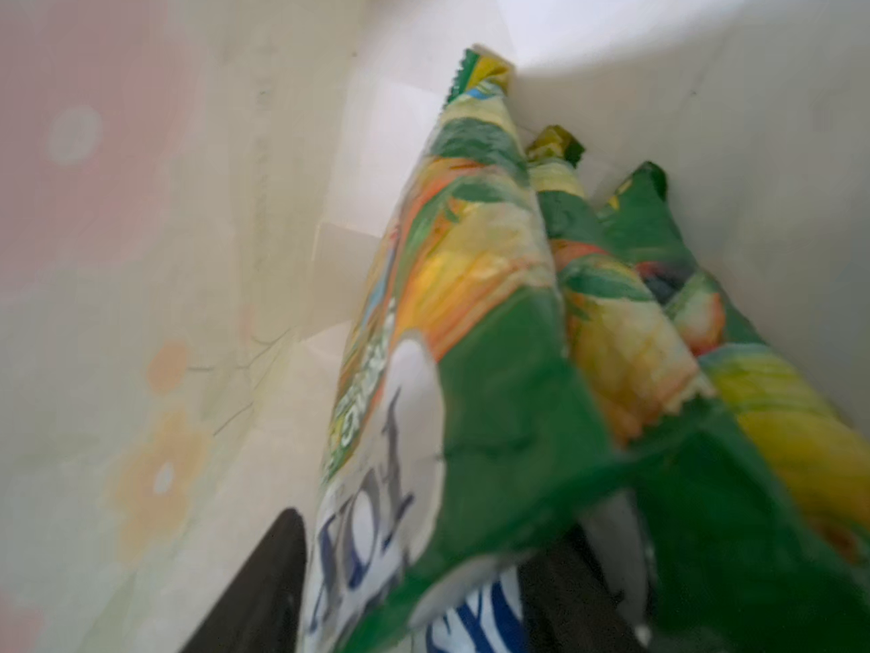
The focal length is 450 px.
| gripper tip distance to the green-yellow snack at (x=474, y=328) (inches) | 2 |
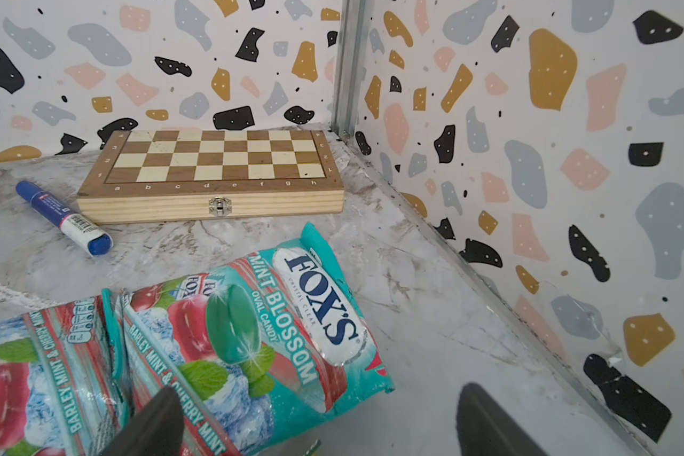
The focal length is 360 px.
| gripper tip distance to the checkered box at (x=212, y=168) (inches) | 12 |
